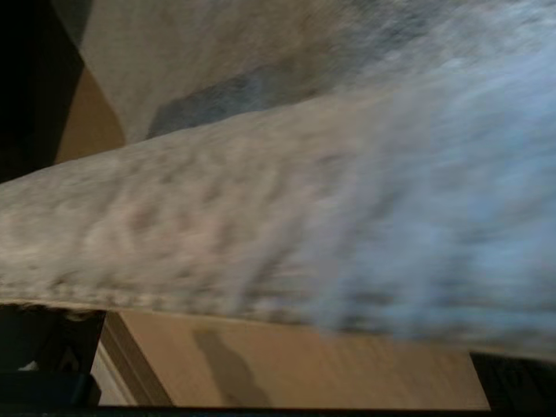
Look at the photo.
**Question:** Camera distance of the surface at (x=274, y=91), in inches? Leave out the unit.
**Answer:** 9.4

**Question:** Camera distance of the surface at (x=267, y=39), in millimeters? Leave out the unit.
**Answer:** 227

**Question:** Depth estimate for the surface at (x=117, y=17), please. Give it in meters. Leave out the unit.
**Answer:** 0.323

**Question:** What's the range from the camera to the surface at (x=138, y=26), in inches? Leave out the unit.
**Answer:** 12.1

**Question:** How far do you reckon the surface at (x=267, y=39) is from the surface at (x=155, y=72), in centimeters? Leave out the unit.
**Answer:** 13.3

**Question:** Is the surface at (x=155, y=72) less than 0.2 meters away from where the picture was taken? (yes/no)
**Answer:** No

